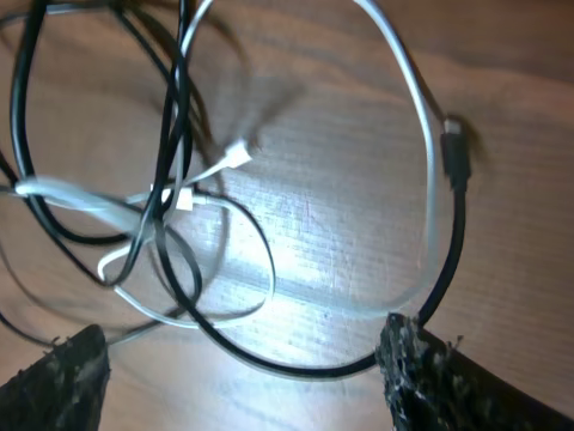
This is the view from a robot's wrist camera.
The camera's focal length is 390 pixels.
[request] You're looking through the wrist camera. How would you move to aim straight at the black plug at pixel (456, 151) (cm)?
[reply] right by 10.3, then up by 2.3
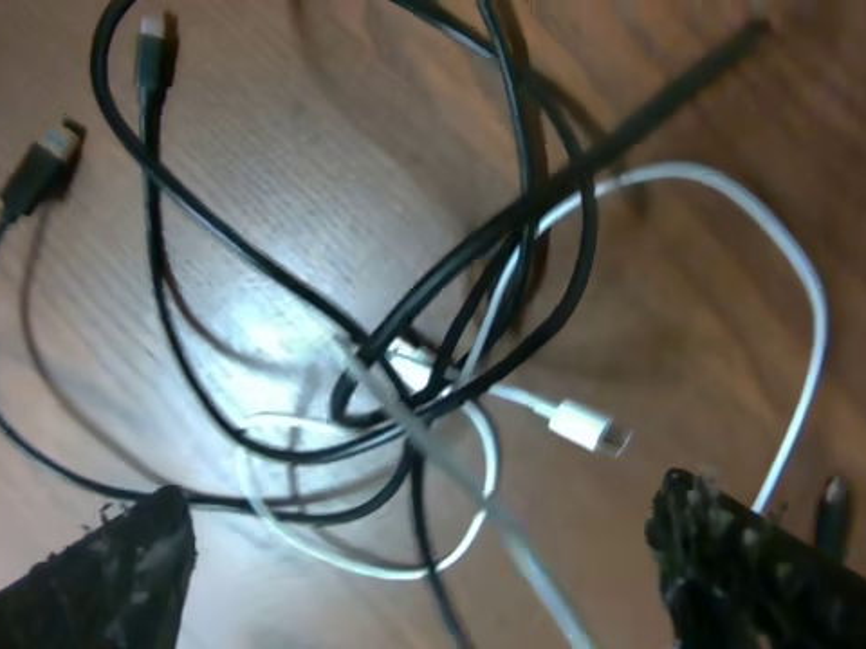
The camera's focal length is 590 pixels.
[request] You're looking through the wrist camera. How would you move to aim straight at the small plug at pixel (38, 181) (cm)?
[reply] left by 15.2, then up by 2.5
